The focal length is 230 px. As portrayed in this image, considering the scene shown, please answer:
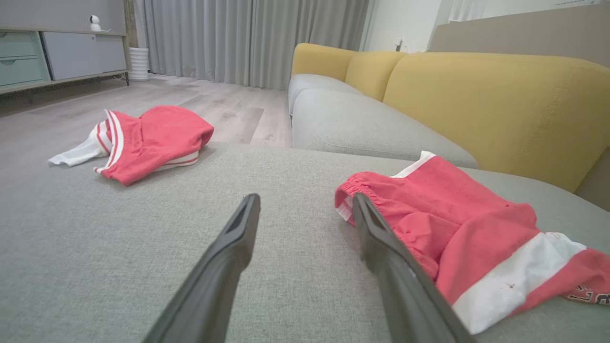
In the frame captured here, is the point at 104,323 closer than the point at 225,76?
Yes

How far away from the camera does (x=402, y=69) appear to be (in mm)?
1417

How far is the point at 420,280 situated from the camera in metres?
0.064

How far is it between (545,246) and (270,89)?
12.040ft

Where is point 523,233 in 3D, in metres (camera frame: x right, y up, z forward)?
(0.237, -0.056, 0.244)

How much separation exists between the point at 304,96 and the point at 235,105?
3.946 ft

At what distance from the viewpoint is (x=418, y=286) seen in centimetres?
6.3

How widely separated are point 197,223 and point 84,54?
2.519m

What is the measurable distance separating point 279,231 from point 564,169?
0.920m

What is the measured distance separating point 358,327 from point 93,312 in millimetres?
190

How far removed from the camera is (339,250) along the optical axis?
0.752ft

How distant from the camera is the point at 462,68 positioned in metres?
0.927

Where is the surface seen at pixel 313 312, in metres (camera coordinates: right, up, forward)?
(0.006, -0.100, 0.177)

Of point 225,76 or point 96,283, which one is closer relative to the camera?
point 96,283

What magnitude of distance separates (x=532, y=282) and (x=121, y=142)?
1.741ft

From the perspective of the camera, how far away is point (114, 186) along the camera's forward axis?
0.889 ft

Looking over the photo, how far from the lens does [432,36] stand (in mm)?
1670

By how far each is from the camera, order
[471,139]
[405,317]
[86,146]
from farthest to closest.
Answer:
1. [471,139]
2. [86,146]
3. [405,317]

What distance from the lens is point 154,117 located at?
0.380 m

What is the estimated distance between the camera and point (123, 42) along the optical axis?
2222mm

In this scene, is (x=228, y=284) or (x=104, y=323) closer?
(x=228, y=284)

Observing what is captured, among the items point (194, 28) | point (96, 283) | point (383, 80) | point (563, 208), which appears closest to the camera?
point (96, 283)

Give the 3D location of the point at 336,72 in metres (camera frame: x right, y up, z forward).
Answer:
(0.361, 1.277, 2.688)
